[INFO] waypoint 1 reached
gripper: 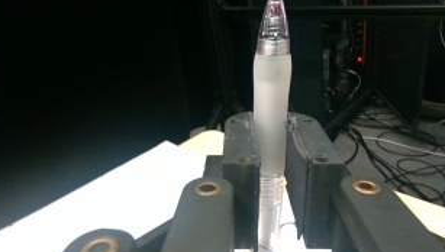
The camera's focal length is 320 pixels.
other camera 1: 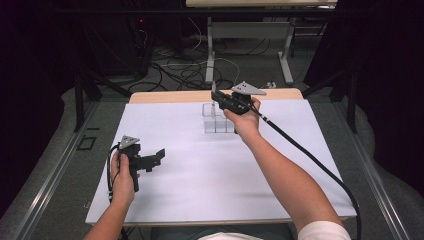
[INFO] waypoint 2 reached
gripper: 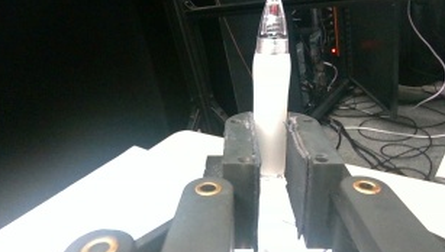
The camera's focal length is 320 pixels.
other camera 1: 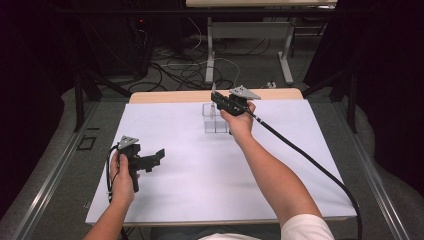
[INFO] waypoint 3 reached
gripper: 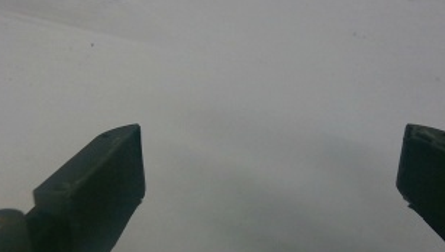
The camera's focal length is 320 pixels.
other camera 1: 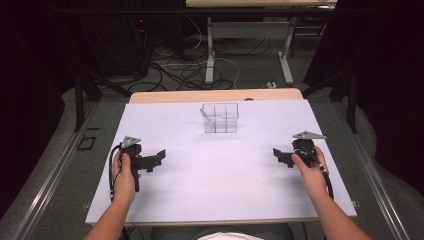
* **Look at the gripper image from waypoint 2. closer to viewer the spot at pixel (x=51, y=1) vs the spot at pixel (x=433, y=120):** The spot at pixel (x=51, y=1)
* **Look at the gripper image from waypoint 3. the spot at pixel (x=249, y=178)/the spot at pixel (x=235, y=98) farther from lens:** The spot at pixel (x=235, y=98)
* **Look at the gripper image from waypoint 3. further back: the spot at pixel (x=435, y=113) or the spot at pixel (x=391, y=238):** The spot at pixel (x=435, y=113)
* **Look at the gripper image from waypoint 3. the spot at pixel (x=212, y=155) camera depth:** 15 centimetres
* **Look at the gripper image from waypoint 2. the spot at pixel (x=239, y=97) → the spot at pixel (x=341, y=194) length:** 151 centimetres
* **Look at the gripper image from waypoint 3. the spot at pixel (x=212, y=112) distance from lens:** 17 centimetres
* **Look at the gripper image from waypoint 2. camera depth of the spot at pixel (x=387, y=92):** 139 centimetres
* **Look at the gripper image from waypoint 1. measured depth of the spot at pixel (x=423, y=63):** 125 centimetres
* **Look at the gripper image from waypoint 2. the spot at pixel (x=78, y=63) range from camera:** 115 centimetres
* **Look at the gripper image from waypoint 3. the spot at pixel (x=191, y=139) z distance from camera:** 16 centimetres
